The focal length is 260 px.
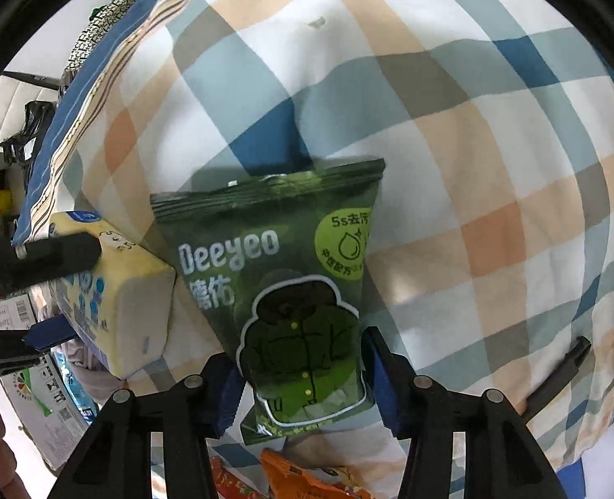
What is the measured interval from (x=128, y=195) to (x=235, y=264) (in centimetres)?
9.0

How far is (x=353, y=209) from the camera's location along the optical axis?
0.080 metres

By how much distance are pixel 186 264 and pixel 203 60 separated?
0.328 ft

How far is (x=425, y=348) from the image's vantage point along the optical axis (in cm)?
9.8

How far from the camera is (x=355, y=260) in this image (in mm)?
82

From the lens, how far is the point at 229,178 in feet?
0.318

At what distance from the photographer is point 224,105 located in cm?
9.3

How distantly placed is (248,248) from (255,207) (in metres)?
0.012

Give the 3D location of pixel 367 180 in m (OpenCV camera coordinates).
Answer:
(0.020, -0.023, 0.081)

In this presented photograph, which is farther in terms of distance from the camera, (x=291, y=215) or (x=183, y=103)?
(x=183, y=103)

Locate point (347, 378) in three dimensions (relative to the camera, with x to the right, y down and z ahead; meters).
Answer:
(0.015, 0.048, 0.087)

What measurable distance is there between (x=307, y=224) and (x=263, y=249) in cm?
1.5

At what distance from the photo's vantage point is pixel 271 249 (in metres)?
0.076

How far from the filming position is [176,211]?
2.80 inches

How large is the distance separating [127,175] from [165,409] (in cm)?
11.8

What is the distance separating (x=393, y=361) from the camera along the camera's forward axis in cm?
8.0

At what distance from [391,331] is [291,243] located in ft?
0.197

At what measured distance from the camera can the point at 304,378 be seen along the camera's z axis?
0.084 m

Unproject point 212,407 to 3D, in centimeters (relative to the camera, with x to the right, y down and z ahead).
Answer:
(-2.8, 4.5, 6.0)
